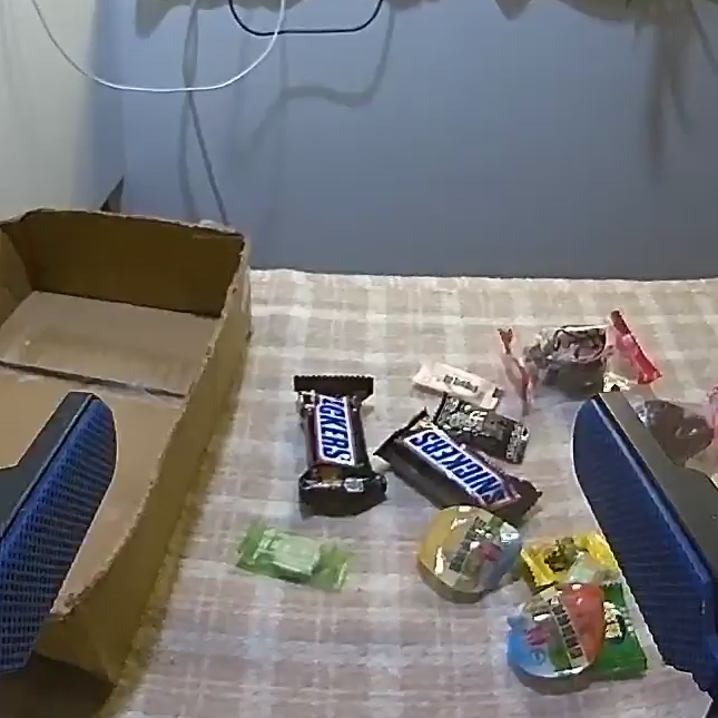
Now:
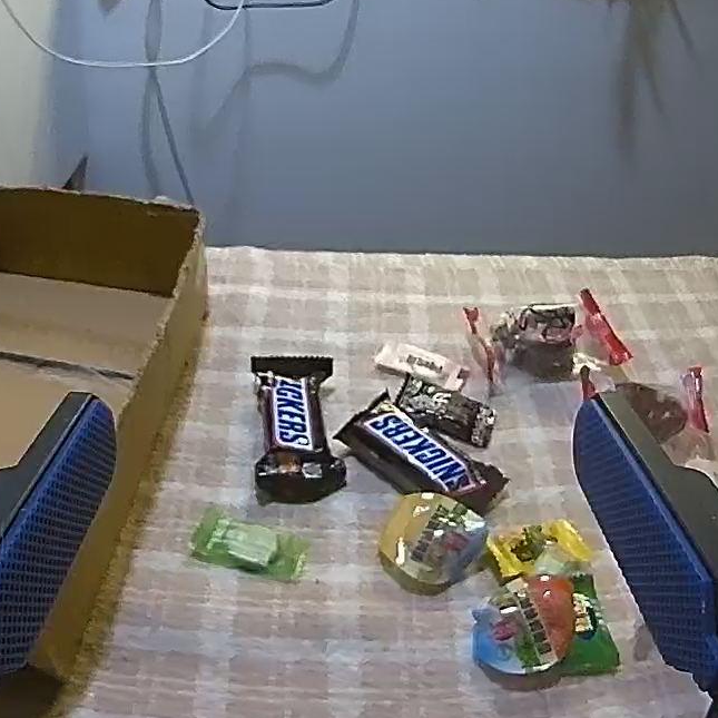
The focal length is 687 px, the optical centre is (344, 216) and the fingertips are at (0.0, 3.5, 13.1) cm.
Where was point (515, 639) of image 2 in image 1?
[548, 644]
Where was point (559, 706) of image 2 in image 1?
[589, 708]
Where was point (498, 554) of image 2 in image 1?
[531, 564]
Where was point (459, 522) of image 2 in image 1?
[495, 534]
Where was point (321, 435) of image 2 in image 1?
[362, 451]
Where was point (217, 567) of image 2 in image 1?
[262, 576]
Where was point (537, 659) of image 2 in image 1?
[569, 663]
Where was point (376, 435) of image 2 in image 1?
[416, 452]
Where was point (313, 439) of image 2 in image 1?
[355, 454]
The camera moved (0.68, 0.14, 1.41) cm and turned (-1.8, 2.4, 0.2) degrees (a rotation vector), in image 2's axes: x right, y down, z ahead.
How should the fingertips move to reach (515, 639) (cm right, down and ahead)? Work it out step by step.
Match in image 1: (548, 644)
Lens distortion: too large to triangulate
Depth ≈ 21.4 cm
Right of the camera ≈ 6.3 cm
Down from the camera ≈ 15.7 cm
From the fingertips = (right, down, depth) − fingertips = (6.3, 15.7, 21.4) − (0.0, 3.5, 13.1) = (6.3, 12.2, 8.3) cm
Would the fingertips close on that exact spot? no
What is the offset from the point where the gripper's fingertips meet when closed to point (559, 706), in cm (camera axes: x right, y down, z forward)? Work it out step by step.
Match in image 1: (589, 708)
Lens distortion: too large to triangulate
Depth ≈ 20.0 cm
Right of the camera ≈ 8.1 cm
Down from the camera ≈ 18.4 cm
From the fingertips = (right, down, depth) − fingertips = (8.1, 18.4, 20.0) − (0.0, 3.5, 13.1) = (8.1, 14.9, 6.9) cm
Would the fingertips close on that exact spot? no
